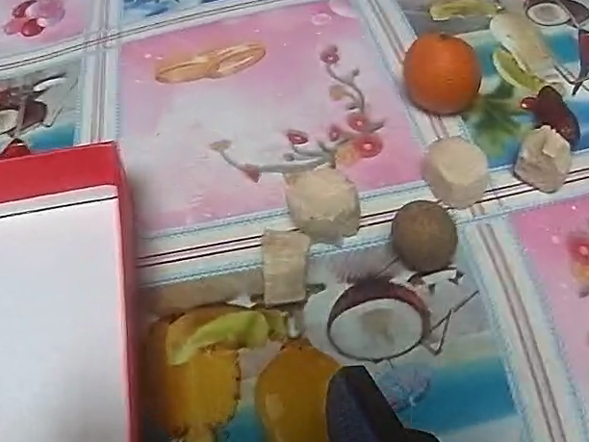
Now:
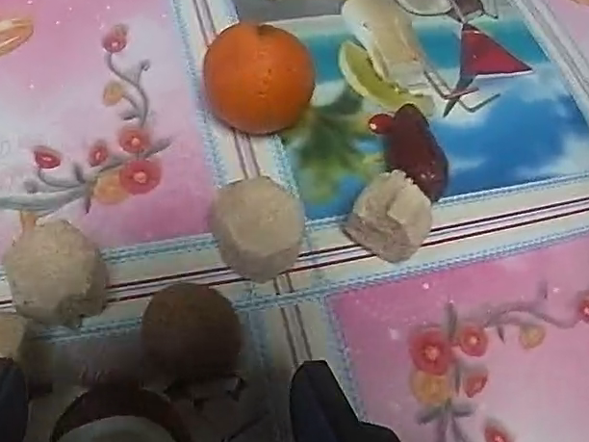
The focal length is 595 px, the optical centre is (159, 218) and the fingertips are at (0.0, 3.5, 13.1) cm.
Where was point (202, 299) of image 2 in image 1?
[431, 210]
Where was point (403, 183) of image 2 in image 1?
[550, 132]
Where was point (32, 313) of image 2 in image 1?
[315, 229]
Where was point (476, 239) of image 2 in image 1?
out of view
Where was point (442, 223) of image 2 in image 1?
[578, 167]
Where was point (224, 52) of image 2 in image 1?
[418, 55]
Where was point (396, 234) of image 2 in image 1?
[549, 167]
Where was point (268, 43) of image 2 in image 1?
[448, 47]
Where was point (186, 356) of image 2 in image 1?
[423, 254]
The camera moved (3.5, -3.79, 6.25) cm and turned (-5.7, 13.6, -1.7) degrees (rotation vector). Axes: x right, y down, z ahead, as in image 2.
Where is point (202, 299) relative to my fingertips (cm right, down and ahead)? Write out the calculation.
In image 1: (431, 210)
Lens distortion: significant, but it mostly cancels in the depth
Without the rotation = (431, 210) rotated by (5.7, -13.6, 1.7) degrees = (276, 159)
Shift in y = 159 - 299 = -140 px
Pixels from centre = 159 - 218 = -59 px
Depth = (focal length × move down - pixels from centre × move ahead) / shift = (595 × (-3.79) - (-59) × 6.25) / (-140) = (-2255.05 - (-368.75)) / (-140) = -1886.3 / (-140) = 13.5 cm
Right of the camera = (x - centre x) × depth / focal length = (202 - 159) × 13.5 / 595 = 1.0 cm
Down from the camera = (y - centre y) × depth / focal length = (299 - 218) × 13.5 / 595 = 1.8 cm
Offset = (right, down, depth) - fingertips = (1.0, 1.8, 13.5) - (0.0, 3.5, 13.1) = (1.0, -1.7, 0.4) cm
Between the fingers? maybe
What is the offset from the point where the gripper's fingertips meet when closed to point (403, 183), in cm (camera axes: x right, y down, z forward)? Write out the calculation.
In image 1: (550, 132)
Lens distortion: too large to triangulate
Depth ≈ 14.2 cm
Right of the camera ≈ 6.2 cm
Down from the camera ≈ -0.9 cm
Offset = (right, down, depth) - fingertips = (6.2, -0.9, 14.2) - (0.0, 3.5, 13.1) = (6.2, -4.4, 1.1) cm
Between the fingers? no
